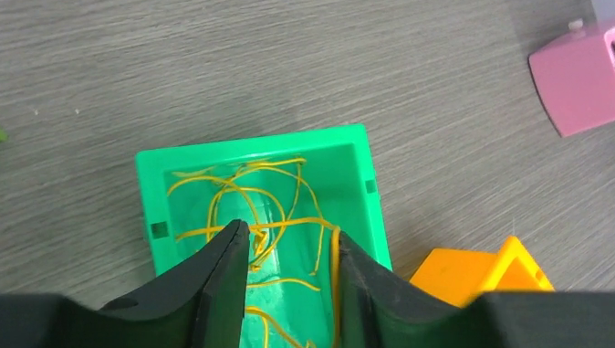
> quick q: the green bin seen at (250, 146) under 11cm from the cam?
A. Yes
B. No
B.
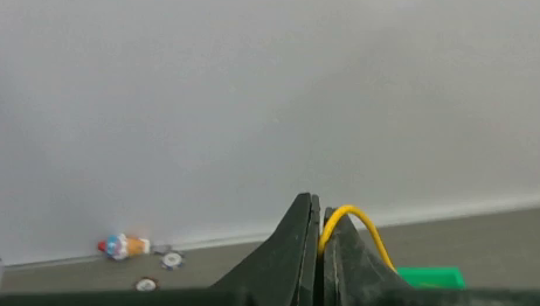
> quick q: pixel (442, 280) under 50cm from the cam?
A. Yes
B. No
B.
